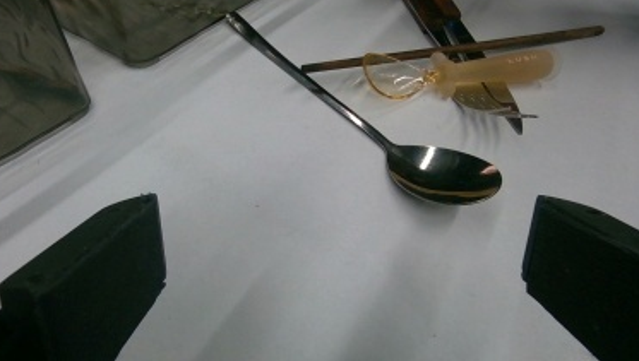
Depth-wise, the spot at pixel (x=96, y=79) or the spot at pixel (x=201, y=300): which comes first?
spot at pixel (x=201, y=300)
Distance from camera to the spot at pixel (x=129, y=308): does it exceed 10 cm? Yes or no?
No
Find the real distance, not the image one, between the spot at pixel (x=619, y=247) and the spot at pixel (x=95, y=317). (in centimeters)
8.8
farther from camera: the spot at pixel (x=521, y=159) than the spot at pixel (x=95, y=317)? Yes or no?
Yes
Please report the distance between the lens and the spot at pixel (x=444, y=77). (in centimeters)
21.3
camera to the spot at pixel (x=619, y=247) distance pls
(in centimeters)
6.2
